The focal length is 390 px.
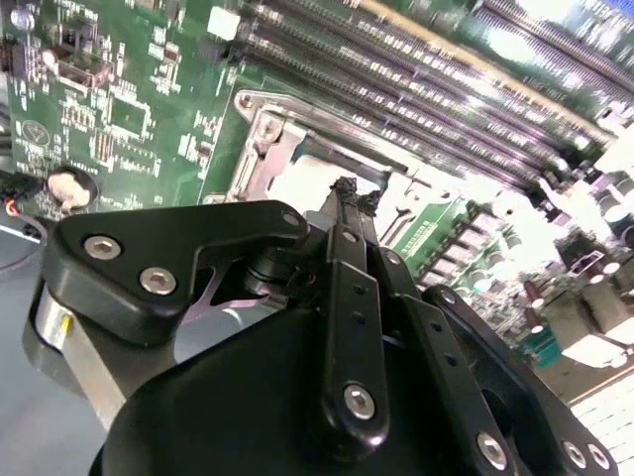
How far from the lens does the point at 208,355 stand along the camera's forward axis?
6.7 centimetres

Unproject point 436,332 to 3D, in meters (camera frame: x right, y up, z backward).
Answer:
(0.027, -0.022, -0.089)

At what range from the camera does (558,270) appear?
0.20m

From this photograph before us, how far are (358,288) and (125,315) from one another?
0.163 ft

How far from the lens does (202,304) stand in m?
0.10

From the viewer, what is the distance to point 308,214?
0.14 meters

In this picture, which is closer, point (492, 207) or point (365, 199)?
point (365, 199)

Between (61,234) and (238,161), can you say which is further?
(238,161)

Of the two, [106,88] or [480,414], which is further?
[106,88]

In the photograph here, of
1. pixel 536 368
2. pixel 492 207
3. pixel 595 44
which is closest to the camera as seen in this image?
pixel 595 44

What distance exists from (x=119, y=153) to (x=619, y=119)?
208mm

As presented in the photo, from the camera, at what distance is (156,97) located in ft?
0.53

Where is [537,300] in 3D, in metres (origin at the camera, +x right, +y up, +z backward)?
(0.111, -0.032, -0.195)

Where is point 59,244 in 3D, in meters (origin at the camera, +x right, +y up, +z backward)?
(-0.045, -0.002, -0.069)

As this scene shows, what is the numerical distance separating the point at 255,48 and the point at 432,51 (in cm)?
6.3

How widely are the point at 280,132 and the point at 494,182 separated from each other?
0.09 m

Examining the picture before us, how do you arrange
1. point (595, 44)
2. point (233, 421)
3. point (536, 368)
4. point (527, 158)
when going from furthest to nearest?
point (536, 368), point (527, 158), point (595, 44), point (233, 421)

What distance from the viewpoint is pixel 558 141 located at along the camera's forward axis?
152mm

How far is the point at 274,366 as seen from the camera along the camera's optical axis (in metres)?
0.07

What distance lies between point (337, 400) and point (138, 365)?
3.5 centimetres

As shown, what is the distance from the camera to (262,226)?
0.339ft

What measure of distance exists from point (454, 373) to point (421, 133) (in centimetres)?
10.6

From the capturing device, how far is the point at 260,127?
15.9 centimetres
